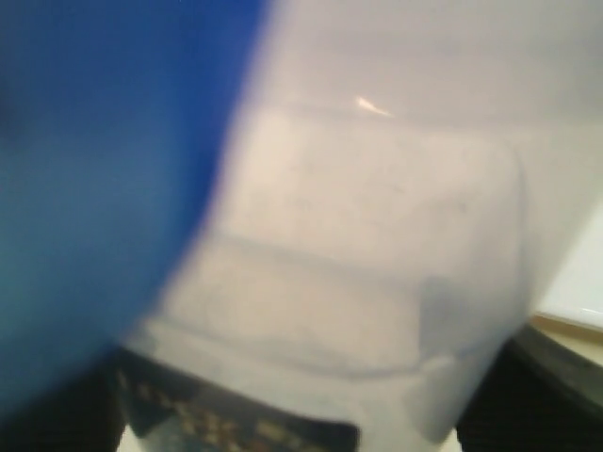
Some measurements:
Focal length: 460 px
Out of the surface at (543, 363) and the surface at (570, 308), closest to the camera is the surface at (543, 363).
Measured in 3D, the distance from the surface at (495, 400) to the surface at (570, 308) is 13.8 centimeters.
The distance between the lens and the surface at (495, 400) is 8.8 centimeters.
